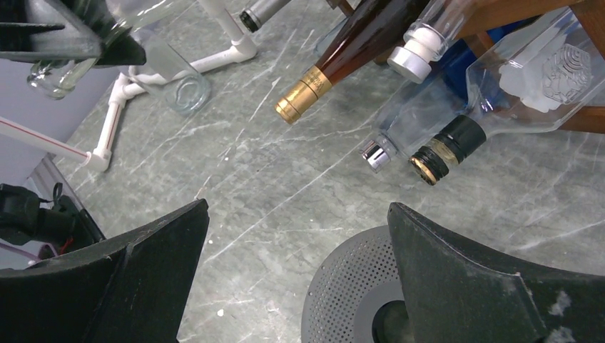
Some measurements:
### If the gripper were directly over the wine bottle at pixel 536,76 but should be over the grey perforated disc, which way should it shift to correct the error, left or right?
left

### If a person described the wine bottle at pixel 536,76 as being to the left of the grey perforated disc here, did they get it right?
no

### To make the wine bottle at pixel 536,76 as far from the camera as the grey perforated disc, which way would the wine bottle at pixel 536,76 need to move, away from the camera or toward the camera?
away from the camera

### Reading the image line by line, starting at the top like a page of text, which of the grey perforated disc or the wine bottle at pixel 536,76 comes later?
the grey perforated disc

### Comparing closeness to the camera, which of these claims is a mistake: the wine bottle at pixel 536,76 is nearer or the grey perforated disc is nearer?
the grey perforated disc is nearer

